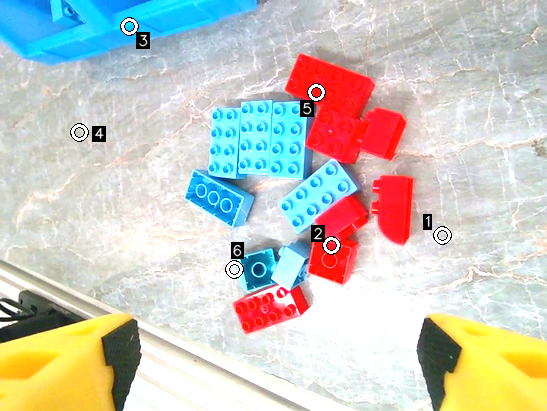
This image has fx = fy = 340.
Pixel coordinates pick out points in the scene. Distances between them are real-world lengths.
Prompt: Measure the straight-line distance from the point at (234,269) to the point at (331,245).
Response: around 11.5 cm

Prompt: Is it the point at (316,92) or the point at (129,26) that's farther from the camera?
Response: the point at (129,26)

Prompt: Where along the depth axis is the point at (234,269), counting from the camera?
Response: around 33.5 cm

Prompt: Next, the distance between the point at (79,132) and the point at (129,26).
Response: around 18.9 cm

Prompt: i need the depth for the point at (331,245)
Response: around 26.8 cm

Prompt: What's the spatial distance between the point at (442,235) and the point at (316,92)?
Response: around 14.5 cm

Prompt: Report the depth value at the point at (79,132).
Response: around 43.8 cm

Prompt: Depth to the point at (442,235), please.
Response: around 24.6 cm

